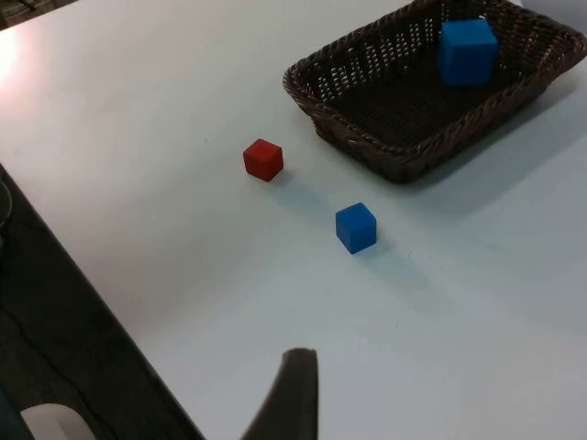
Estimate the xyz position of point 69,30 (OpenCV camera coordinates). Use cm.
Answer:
(-32.1, -29.6, 81.2)

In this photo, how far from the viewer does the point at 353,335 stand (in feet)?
1.476

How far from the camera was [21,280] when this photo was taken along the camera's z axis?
59.77 inches

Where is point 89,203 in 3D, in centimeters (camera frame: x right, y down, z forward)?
(-20.6, -3.3, 57.1)

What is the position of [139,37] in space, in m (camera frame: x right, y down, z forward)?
(-0.213, -0.278, 0.788)

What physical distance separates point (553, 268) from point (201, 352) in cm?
30.5

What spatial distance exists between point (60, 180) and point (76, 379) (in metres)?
0.851

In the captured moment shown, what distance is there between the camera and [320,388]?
421 millimetres

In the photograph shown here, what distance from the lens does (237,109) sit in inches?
26.10

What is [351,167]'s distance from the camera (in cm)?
58.4

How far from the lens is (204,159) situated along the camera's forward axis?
0.607 meters

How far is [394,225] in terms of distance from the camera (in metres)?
0.526

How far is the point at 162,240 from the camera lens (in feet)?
1.742

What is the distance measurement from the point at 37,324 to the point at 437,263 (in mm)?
1222

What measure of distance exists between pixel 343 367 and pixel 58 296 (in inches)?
48.45

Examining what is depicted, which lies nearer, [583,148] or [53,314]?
[583,148]

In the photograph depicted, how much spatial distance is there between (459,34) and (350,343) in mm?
370

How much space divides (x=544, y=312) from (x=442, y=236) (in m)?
0.107

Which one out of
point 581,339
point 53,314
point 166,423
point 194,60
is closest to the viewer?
point 581,339

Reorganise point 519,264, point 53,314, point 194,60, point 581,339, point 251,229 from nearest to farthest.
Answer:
point 581,339 < point 519,264 < point 251,229 < point 194,60 < point 53,314

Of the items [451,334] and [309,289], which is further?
[309,289]

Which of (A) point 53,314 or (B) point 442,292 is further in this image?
(A) point 53,314

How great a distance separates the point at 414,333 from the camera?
0.448 m
